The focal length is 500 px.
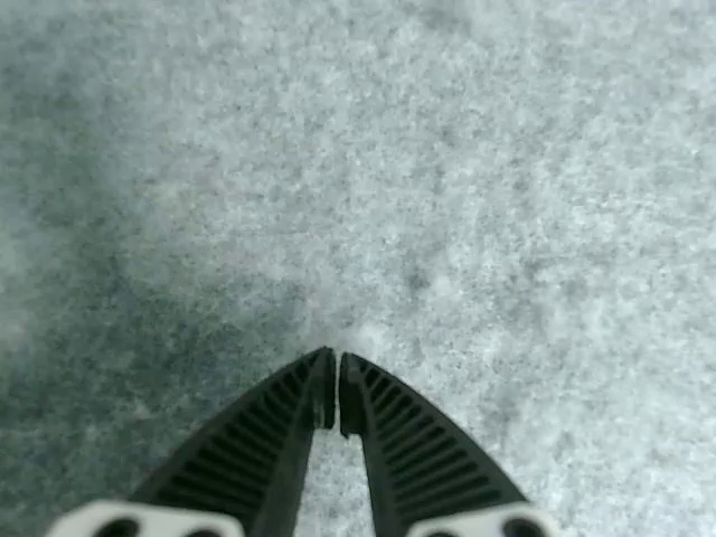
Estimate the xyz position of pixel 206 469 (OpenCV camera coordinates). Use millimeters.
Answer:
(-28, 34, 85)

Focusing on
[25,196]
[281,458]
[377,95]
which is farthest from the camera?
[377,95]

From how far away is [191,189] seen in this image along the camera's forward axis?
0.472ft

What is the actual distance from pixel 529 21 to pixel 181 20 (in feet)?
0.347

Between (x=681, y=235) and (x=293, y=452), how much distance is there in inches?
5.27

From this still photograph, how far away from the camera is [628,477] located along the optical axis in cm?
14.6

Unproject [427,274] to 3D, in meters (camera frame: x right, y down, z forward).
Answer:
(0.016, 0.002, 0.147)

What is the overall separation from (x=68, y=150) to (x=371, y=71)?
8.8cm

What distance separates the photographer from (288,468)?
9.2 centimetres

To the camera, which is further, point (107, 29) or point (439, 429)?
point (107, 29)

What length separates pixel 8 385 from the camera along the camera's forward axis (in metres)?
0.131

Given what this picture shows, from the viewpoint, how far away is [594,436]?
146 mm

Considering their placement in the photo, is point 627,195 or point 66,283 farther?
point 627,195

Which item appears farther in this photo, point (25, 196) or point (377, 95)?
point (377, 95)

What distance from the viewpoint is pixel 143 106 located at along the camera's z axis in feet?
0.464

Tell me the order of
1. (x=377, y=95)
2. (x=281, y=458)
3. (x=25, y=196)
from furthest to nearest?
(x=377, y=95) > (x=25, y=196) > (x=281, y=458)

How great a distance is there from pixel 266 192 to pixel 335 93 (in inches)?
1.44

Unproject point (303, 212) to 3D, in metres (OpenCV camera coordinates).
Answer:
(-0.020, -0.017, 0.147)

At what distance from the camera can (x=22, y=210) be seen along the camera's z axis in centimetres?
13.0

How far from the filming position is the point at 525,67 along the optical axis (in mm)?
158

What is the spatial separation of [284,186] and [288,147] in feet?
0.039

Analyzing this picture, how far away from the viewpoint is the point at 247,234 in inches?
5.68
